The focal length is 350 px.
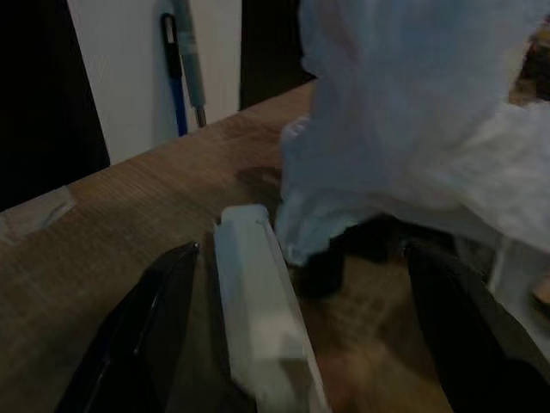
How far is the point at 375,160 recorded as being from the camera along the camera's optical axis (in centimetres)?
12.3

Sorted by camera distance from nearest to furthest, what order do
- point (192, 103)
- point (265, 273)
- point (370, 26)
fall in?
1. point (370, 26)
2. point (265, 273)
3. point (192, 103)

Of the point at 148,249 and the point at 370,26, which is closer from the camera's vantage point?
the point at 370,26

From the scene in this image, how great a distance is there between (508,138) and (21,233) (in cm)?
21.8

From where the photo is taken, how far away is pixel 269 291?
13.4cm

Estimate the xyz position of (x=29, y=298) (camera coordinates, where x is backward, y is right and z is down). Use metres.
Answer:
(-0.149, -0.105, 0.041)

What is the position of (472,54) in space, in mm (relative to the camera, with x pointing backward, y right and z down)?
(-91, 51, -38)

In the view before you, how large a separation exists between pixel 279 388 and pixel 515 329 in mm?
68

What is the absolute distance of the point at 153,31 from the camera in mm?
600

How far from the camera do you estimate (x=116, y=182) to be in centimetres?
22.3

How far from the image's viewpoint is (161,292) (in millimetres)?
80

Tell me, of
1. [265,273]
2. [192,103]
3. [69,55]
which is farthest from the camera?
[192,103]

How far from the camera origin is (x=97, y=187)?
0.218 metres

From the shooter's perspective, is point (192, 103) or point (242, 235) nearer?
point (242, 235)

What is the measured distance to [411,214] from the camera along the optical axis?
0.137 m

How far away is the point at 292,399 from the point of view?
0.106 metres

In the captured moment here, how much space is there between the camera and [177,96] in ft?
2.264

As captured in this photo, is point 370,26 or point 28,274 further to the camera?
point 28,274

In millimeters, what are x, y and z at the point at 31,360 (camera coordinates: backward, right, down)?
(-131, -91, 59)

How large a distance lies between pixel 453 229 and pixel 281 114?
0.703 feet

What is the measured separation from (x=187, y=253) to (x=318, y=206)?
6.7cm

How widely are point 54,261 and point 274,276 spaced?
109 mm
